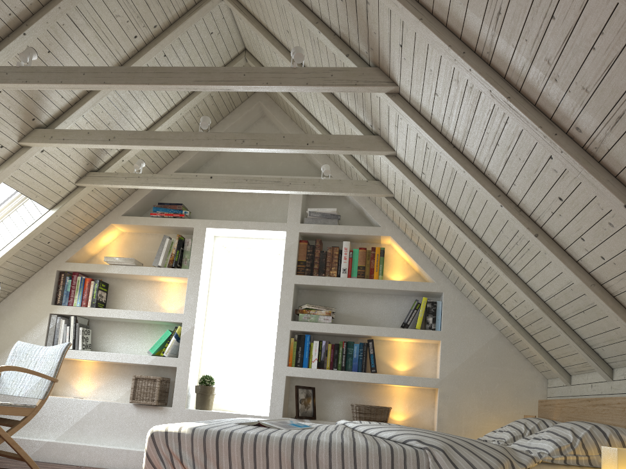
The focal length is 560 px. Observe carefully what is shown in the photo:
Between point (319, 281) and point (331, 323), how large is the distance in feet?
1.13

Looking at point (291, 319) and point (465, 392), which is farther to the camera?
point (291, 319)

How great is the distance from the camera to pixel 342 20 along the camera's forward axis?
2.42 meters

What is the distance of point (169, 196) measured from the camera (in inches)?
179

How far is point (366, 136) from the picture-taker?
3015 mm

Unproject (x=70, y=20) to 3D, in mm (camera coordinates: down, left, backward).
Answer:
(-1048, 1203, -2958)

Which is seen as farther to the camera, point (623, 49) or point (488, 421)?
point (488, 421)

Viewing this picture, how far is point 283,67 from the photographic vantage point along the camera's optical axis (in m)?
2.49

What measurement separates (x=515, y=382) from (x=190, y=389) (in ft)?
7.34

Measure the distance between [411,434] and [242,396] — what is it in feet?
7.64

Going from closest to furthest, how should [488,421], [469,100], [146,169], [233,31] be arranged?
[469,100] → [488,421] → [233,31] → [146,169]

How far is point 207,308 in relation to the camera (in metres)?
4.24

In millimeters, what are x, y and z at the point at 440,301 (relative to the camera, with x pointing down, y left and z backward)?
(464, -882, -3872)

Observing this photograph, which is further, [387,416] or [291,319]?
[291,319]

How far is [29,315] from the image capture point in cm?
418

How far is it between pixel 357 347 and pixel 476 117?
2.17 metres

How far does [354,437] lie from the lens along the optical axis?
6.66ft

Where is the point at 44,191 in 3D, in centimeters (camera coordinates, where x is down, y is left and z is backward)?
(-27, 173, -370)

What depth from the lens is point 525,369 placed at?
3.64m

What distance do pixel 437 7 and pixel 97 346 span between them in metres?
3.54

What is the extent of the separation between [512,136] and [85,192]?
2.97 metres

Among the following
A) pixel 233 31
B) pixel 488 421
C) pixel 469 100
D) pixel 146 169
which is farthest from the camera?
pixel 146 169

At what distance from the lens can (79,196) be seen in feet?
12.8
